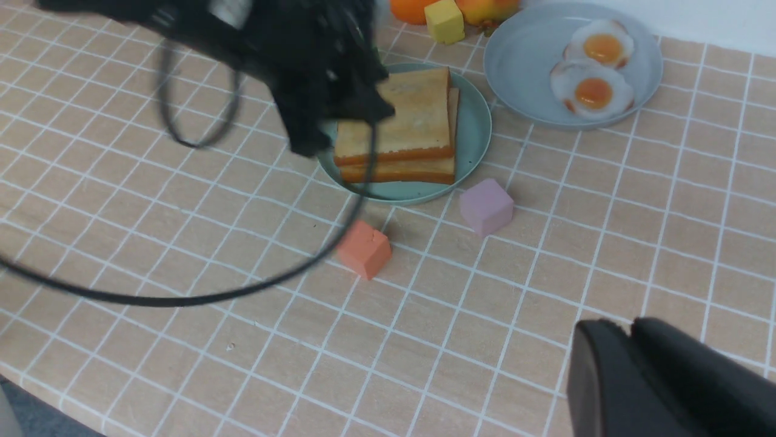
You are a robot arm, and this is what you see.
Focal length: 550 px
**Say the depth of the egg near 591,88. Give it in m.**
0.580

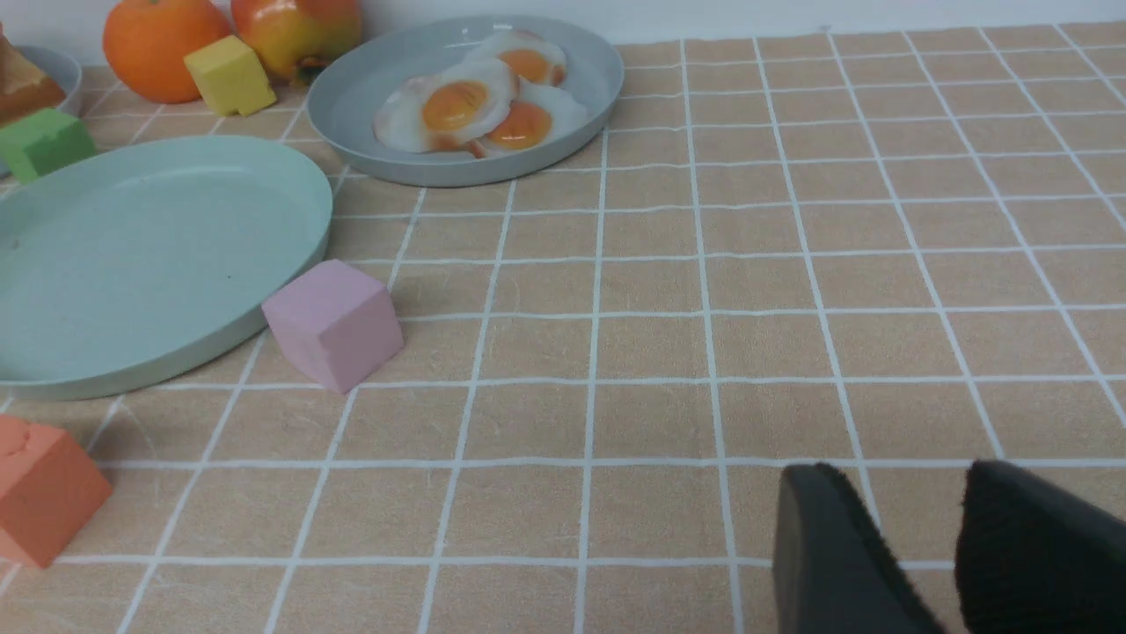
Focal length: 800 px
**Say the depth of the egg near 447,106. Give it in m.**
0.456

